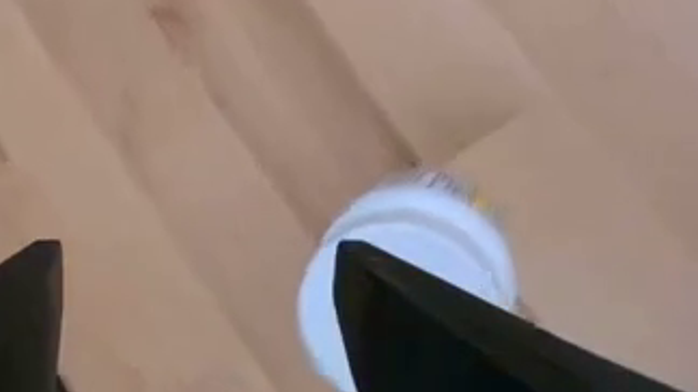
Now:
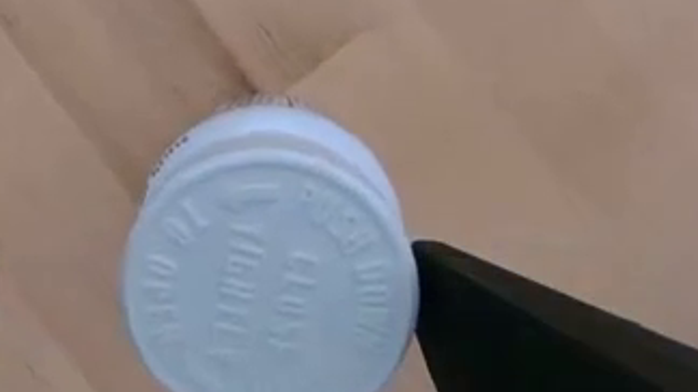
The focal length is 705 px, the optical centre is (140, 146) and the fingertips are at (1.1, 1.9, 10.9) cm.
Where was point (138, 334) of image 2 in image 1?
[307, 336]
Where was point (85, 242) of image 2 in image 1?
[274, 275]
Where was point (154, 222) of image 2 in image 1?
[320, 266]
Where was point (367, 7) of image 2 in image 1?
[517, 102]
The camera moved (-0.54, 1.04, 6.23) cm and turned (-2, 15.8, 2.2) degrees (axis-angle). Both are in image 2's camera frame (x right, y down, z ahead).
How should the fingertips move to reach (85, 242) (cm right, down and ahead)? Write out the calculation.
Same point in image 1: (274, 275)
Lens distortion: small
Without the rotation = (274, 275) rotated by (2, -15.8, -2.2) degrees = (82, 246)
Disparity in y = 246 − 242 = 4 px, too small to triangulate
Estimated depth ≈ 20.5 cm
Right of the camera = (x − centre x) × depth / focal length = (85 − 140) × 20.5 / 705 = -1.6 cm
Down from the camera = (y − centre y) × depth / focal length = (242 − 146) × 20.5 / 705 = 2.8 cm
Offset = (right, down, depth) − fingertips = (-1.6, 2.8, 20.5) − (1.1, 1.9, 10.9) = (-2.7, 0.9, 9.6) cm
Would closing now pinch that exact spot? no
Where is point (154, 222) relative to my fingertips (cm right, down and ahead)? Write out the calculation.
Same point in image 1: (320, 266)
Lens distortion: small
Without the rotation = (320, 266) rotated by (2, -15.8, -2.2) degrees = (125, 234)
Disparity in x = 125 − 154 = -29 px
Pixels from centre = 125 − 140 = -15 px
Depth = (focal length × move right − pixels from centre × move ahead) / disparity = (705 × (-0.54) − (-15) × 6.23) / (-29) = (-380.7 − (-93.45)) / (-29) = -287.25 / (-29) = 9.9 cm
Right of the camera = (x − centre x) × depth / focal length = (154 − 140) × 9.9 / 705 = 0.2 cm
Down from the camera = (y − centre y) × depth / focal length = (222 − 146) × 9.9 / 705 = 1.1 cm
Offset = (right, down, depth) − fingertips = (0.2, 1.1, 9.9) − (1.1, 1.9, 10.9) = (-0.9, -0.8, -1.0) cm
Would closing now pinch that exact spot? maybe
